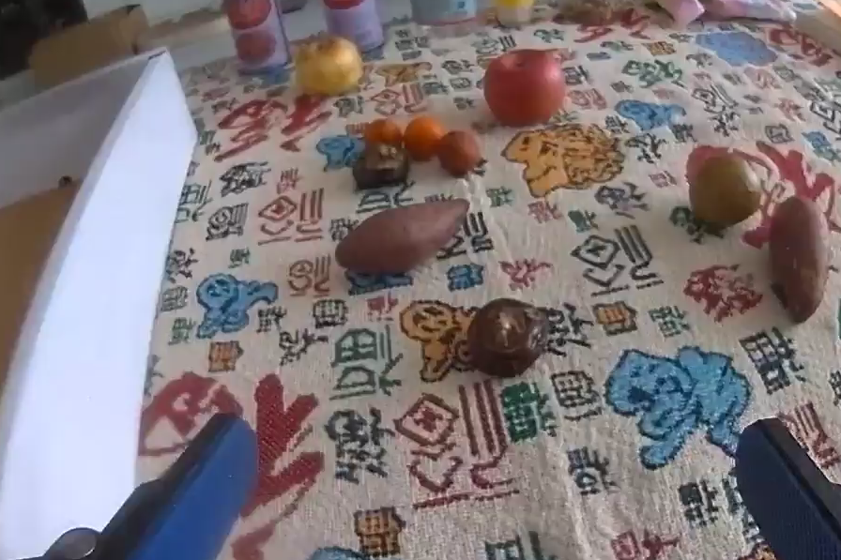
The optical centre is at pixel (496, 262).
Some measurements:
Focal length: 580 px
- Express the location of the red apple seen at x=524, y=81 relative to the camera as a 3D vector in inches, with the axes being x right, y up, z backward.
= 0.9, 5.3, -17.1
